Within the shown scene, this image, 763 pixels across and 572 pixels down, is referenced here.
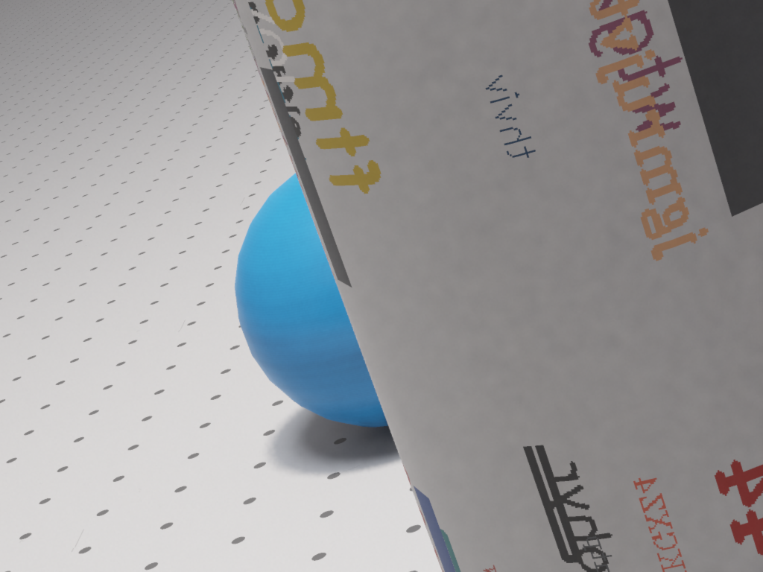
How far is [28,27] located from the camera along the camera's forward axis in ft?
6.806

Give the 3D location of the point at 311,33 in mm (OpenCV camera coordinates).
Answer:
(-8, -29, 198)

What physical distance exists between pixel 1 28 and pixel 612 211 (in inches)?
83.19

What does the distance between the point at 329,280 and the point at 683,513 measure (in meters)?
0.197

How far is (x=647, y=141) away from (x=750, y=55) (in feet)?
0.049

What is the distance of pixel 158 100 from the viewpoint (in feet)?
3.650

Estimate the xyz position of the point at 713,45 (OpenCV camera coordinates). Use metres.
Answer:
(0.036, -0.026, 0.188)

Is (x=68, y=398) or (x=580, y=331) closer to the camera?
(x=580, y=331)

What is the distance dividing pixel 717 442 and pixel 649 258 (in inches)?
0.92

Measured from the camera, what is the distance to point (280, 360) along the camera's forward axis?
15.88 inches

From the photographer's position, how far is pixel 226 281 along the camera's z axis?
61.6 cm

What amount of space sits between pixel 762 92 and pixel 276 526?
22.5cm

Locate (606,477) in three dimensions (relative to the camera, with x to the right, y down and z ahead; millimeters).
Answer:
(26, 22, 202)

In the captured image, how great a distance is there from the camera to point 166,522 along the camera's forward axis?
1.373 ft

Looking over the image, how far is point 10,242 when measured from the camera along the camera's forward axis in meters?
0.825

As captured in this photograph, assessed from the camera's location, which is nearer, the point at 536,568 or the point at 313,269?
the point at 536,568

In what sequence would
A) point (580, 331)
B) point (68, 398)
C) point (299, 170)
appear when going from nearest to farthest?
point (580, 331) < point (299, 170) < point (68, 398)

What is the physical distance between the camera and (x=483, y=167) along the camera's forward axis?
0.192 metres

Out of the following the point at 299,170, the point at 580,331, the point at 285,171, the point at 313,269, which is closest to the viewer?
the point at 580,331

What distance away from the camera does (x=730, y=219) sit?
0.631ft

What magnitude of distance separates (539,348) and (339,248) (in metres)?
0.031

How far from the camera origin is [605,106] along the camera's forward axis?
0.616 feet

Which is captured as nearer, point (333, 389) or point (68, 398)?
point (333, 389)
